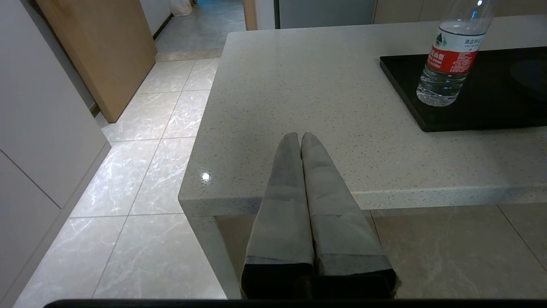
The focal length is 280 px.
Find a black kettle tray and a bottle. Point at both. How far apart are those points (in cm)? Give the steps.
Black kettle tray: pixel (492, 106), depth ≈ 47.5 cm
Bottle: pixel (468, 15), depth ≈ 39.0 cm
Offset in the image plane ≈ 15.3 cm
Depth offset = 47.5 - 39.0 = 8.5 cm
Distance = √(offset in the image plane² + depth offset²) = √(15.3² + 8.5²) = 17.5 cm
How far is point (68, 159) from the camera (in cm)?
144.3
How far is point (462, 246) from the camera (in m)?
1.177
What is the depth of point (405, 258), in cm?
115.9
